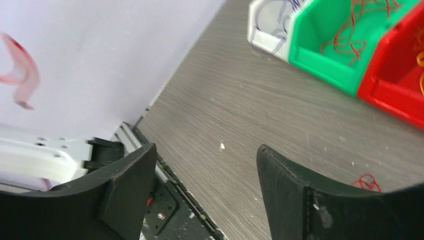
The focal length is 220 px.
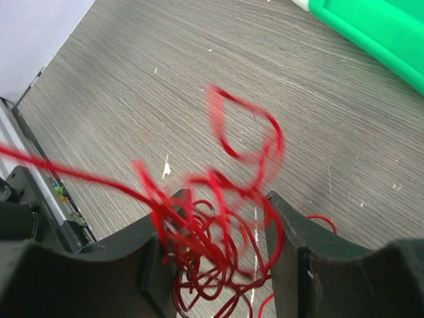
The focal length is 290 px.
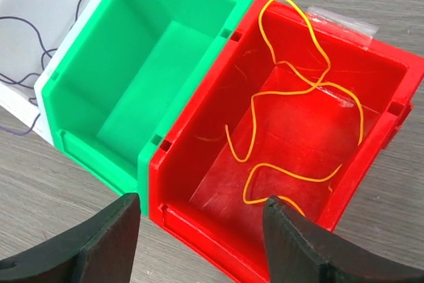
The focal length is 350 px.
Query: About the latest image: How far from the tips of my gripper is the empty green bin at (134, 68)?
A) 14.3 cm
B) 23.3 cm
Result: B
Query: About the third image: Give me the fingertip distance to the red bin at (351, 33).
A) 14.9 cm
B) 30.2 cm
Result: A
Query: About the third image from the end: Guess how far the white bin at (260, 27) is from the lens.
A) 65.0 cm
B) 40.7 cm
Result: B
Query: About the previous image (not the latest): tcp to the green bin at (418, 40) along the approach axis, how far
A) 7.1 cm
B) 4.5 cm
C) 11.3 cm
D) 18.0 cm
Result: A
